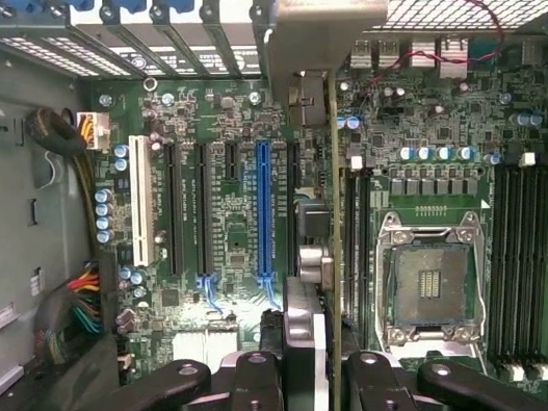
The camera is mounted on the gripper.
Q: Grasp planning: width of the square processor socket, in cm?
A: 4.9
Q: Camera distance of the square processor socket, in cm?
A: 28.6
